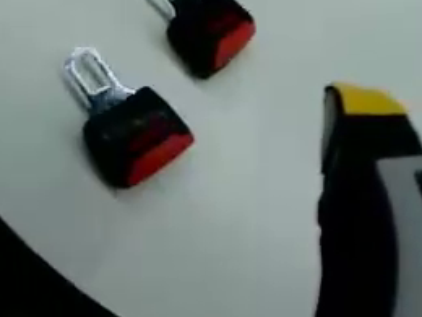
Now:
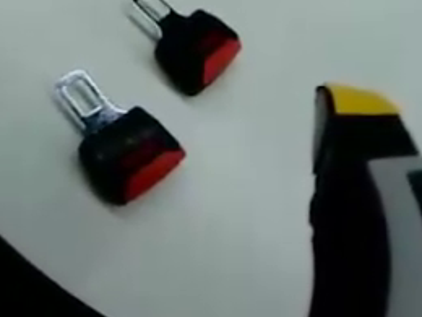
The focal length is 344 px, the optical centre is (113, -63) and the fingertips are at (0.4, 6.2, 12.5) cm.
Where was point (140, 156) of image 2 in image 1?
[147, 139]
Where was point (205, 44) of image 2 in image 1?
[218, 26]
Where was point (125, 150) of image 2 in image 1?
[132, 132]
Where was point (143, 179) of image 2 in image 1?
[148, 163]
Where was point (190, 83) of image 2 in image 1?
[202, 66]
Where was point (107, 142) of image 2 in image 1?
[114, 122]
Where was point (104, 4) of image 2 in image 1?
out of view
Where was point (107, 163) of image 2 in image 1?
[113, 144]
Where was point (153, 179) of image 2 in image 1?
[159, 163]
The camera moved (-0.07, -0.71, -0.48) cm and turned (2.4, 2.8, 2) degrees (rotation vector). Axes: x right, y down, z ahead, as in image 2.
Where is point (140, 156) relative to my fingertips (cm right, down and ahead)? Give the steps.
In image 1: (147, 139)
Lens distortion: too large to triangulate
Depth ≈ 16.6 cm
Right of the camera ≈ 1.5 cm
Down from the camera ≈ 12.4 cm
Offset = (right, down, depth) - fingertips = (1.5, 12.4, 16.6) - (0.4, 6.2, 12.5) = (1.1, 6.2, 4.1) cm
Would closing now pinch that exact spot? no
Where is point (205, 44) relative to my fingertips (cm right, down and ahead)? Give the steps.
In image 1: (218, 26)
Lens distortion: too large to triangulate
Depth ≈ 22.1 cm
Right of the camera ≈ 6.3 cm
Down from the camera ≈ 7.3 cm
Offset = (right, down, depth) - fingertips = (6.3, 7.3, 22.1) - (0.4, 6.2, 12.5) = (5.9, 1.1, 9.6) cm
Would closing now pinch that exact spot? no
